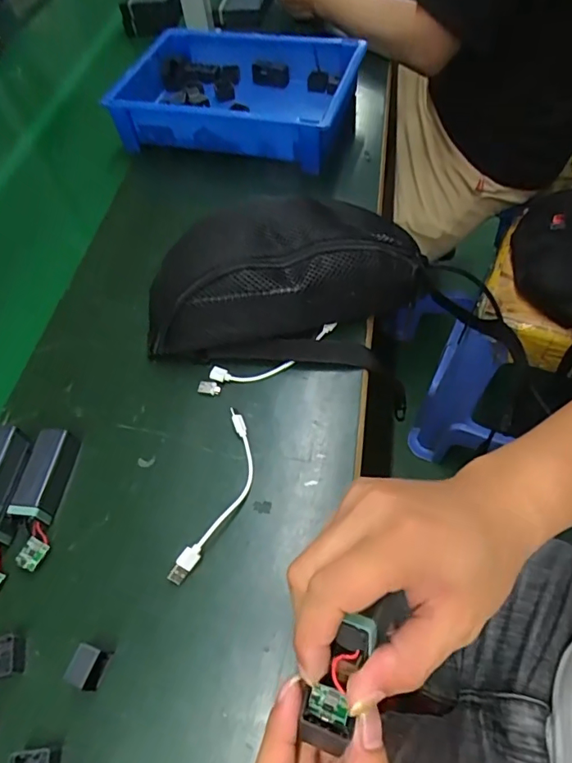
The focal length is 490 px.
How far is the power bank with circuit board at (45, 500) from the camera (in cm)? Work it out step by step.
Opposite edges: (59, 428), (18, 568)
Actual size ≈ 11.8 cm
Size in pixels = √((59 - 18)² + (568 - 428)²) = 146 px
Depth = focal length · actual size / size in pixels = 490 · 11.8 / 146 = 39.6 cm
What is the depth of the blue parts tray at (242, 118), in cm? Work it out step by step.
Opposite edges: (112, 87), (352, 118)
Actual size ≈ 32.4 cm
Size in pixels = √((352 - 112)² + (118 - 87)²) = 242 px
Depth = focal length · actual size / size in pixels = 490 · 32.4 / 242 = 65.6 cm
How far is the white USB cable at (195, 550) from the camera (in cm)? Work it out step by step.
Opposite edges: (241, 415), (178, 585)
Actual size ≈ 14.6 cm
Size in pixels = √((241 - 178)² + (585 - 415)²) = 181 px
Depth = focal length · actual size / size in pixels = 490 · 14.6 / 181 = 39.5 cm
